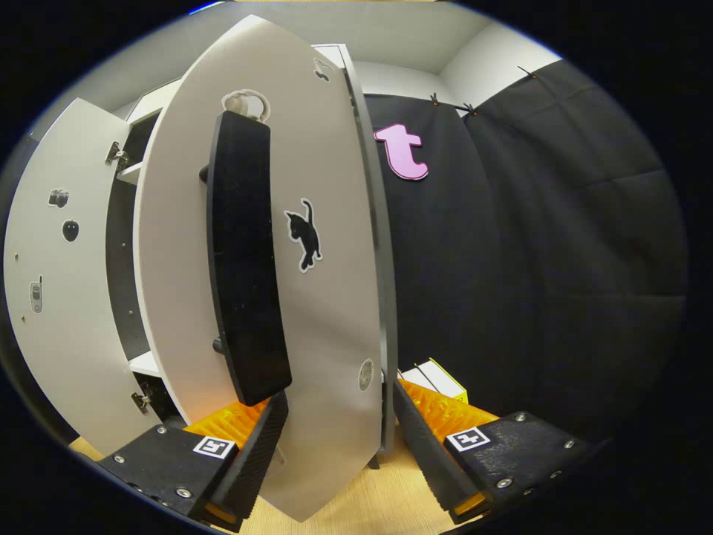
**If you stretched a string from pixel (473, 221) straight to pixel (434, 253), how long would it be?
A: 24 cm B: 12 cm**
A

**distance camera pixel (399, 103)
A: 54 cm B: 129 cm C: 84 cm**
C

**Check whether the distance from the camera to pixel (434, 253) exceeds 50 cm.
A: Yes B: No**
A

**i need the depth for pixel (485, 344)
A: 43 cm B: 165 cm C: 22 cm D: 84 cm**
D

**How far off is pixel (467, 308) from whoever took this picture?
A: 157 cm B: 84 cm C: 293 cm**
B

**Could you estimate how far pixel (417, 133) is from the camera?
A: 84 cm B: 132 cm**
A

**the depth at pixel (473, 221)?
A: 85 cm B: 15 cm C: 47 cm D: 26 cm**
A

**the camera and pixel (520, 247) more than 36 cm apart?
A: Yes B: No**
A

